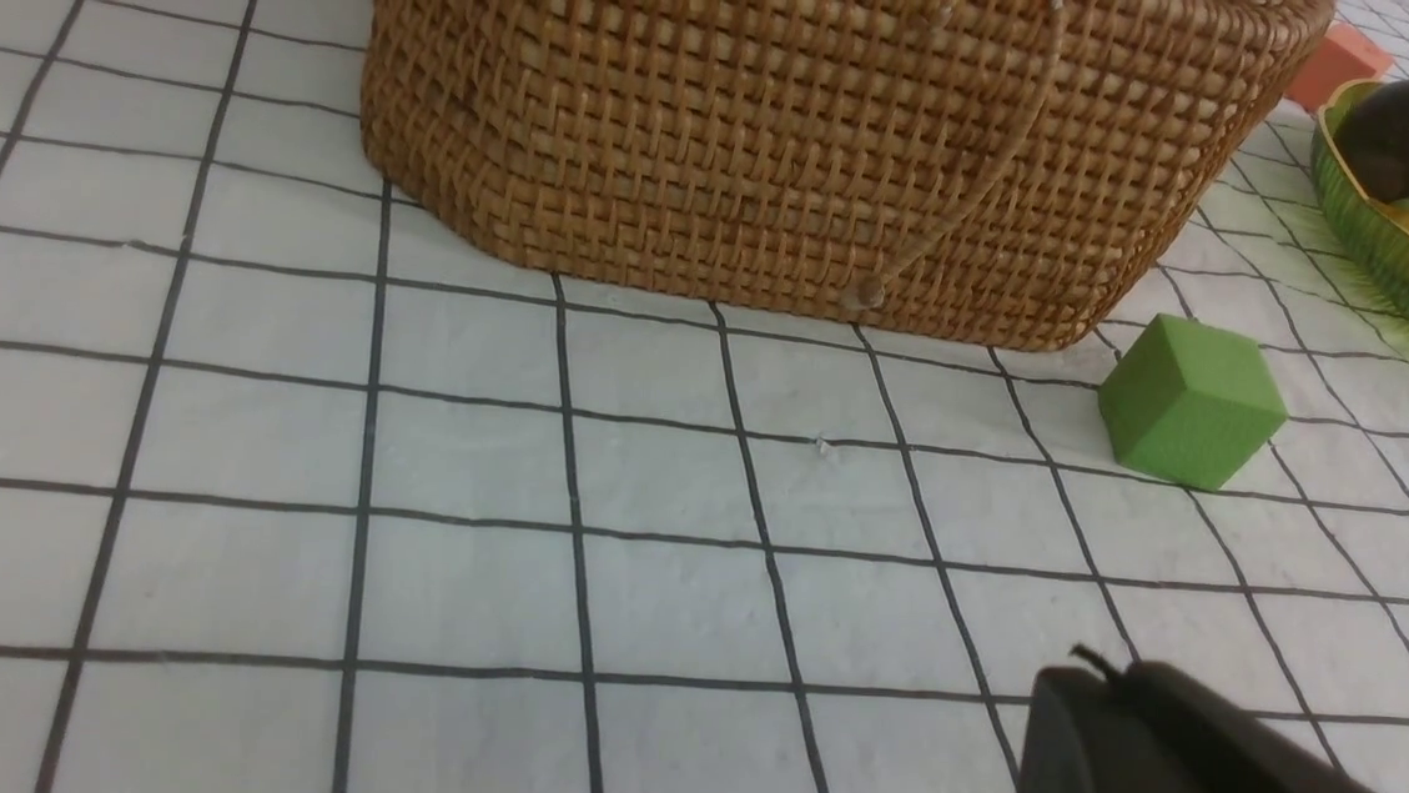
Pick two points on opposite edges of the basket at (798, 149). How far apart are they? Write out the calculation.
Real size ~ 23.9 cm
Edges: (383, 176), (1216, 176)
Size in pixels = 1216 - 383 = 833 px
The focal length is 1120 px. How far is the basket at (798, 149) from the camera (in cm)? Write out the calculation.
Distance = focal length * real size / size in pixels = 1120 * 23.9 / 833 = 32.1 cm
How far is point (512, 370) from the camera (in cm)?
28.7
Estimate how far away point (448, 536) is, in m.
0.245
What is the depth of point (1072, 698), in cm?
10.5
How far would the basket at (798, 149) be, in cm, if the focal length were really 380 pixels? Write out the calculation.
Distance = focal length * real size / size in pixels = 380 * 23.9 / 833 = 10.9 cm
